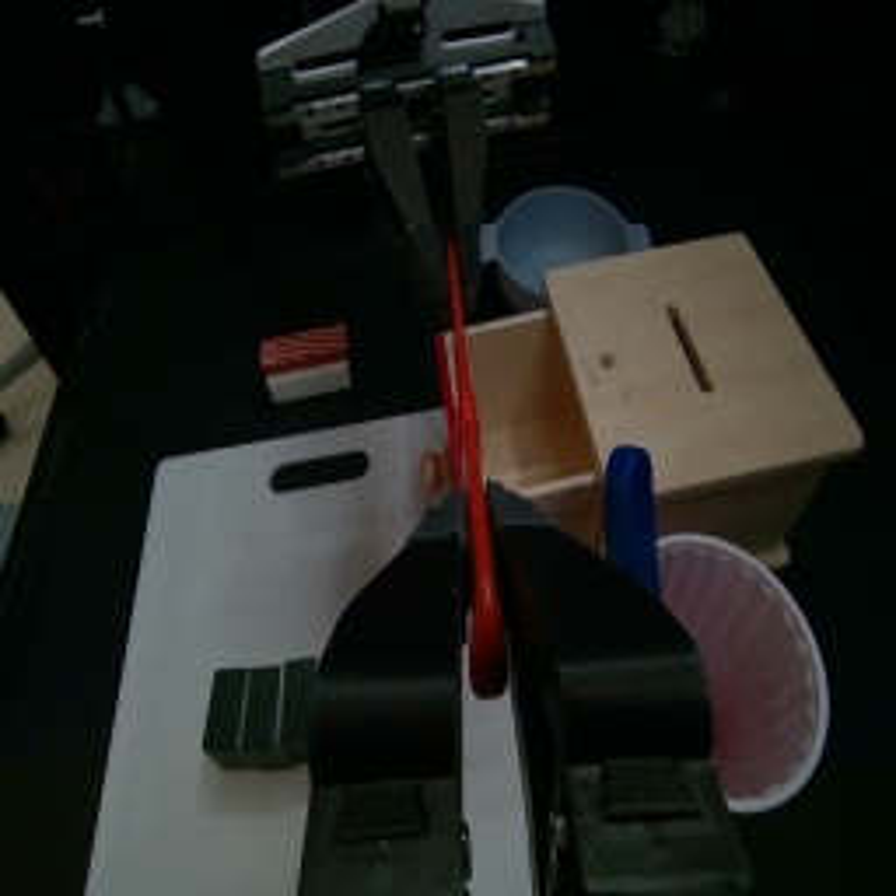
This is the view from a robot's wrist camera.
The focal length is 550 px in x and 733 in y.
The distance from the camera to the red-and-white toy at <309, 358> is forty-seven centimetres.
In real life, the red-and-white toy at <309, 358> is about seven centimetres long.
